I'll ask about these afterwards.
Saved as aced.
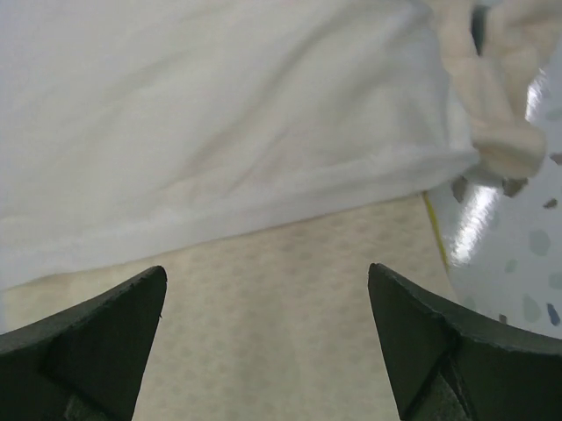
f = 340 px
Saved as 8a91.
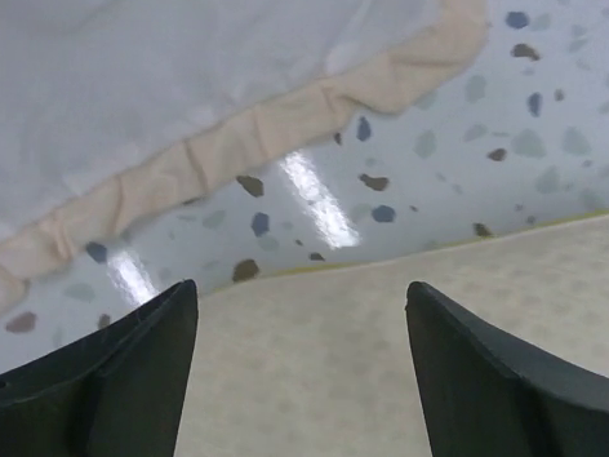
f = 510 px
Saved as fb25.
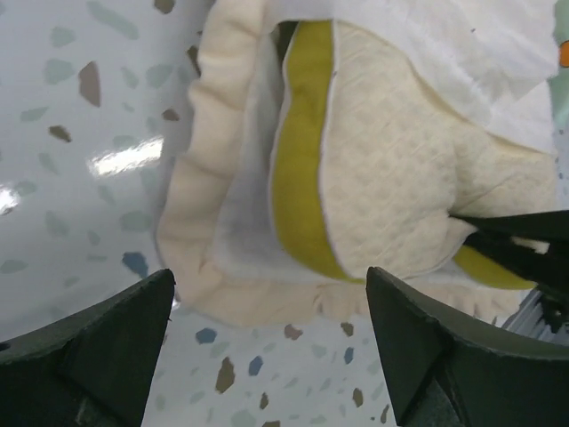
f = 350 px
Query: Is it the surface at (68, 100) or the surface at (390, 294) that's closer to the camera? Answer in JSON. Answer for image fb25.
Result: {"result": "surface at (390, 294)"}
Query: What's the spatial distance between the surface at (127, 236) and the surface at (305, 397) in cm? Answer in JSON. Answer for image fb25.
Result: {"result_cm": 20.3}
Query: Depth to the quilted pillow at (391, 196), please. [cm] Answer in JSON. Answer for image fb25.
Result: {"result_cm": 22.6}
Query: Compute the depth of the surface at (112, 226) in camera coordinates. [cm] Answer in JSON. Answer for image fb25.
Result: {"result_cm": 22.0}
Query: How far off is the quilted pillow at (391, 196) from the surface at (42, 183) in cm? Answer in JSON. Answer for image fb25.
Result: {"result_cm": 21.3}
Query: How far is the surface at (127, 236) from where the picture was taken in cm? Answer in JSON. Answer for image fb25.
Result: {"result_cm": 22.5}
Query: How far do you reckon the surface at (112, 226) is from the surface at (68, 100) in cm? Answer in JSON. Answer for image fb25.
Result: {"result_cm": 8.0}
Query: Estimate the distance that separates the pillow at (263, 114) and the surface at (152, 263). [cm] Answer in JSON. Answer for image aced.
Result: {"result_cm": 13.6}
